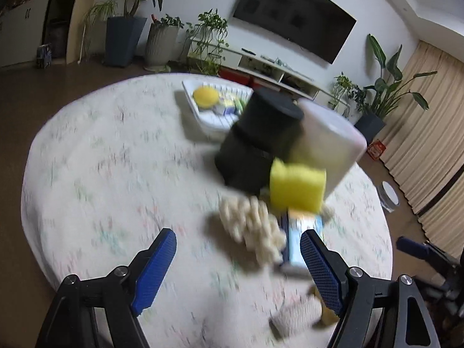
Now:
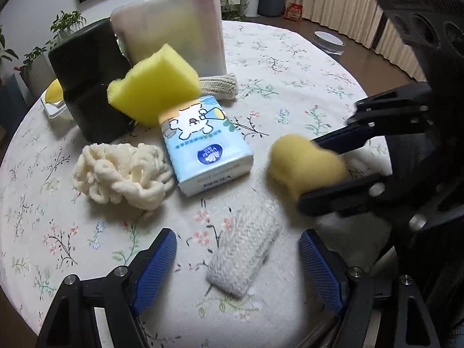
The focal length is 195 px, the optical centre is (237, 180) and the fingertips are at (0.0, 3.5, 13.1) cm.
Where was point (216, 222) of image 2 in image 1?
[286, 294]
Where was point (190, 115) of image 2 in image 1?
[308, 224]
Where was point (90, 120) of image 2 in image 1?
[240, 165]
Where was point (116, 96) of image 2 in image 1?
[277, 175]
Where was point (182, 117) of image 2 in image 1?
[303, 222]
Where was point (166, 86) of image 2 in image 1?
[309, 198]
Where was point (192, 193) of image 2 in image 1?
[285, 270]
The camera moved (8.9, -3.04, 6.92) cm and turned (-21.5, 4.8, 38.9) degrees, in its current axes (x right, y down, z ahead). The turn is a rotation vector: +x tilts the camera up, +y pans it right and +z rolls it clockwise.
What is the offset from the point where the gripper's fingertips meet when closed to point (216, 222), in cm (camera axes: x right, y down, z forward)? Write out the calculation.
Same point in image 1: (286, 294)
Lens distortion: too large to triangulate
Depth ≈ 12.8 cm
Right of the camera = (x - centre x) × depth / focal length = (216 - 237) × 12.8 / 195 = -1.4 cm
Down from the camera = (y - centre y) × depth / focal length = (222 - 180) × 12.8 / 195 = 2.8 cm
Offset = (right, down, depth) - fingertips = (-1.4, 2.8, 12.8) - (0.0, 3.5, 13.1) = (-1.4, -0.7, -0.3) cm
Between the fingers? yes
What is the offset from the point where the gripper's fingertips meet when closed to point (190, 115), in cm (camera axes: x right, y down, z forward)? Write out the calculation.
Same point in image 1: (308, 224)
Lens distortion: too large to triangulate
Depth ≈ 14.2 cm
Right of the camera ≈ -3.6 cm
Down from the camera ≈ -5.1 cm
Offset = (right, down, depth) - fingertips = (-3.6, -5.1, 14.2) - (0.0, 3.5, 13.1) = (-3.6, -8.6, 1.1) cm
Between the fingers? no
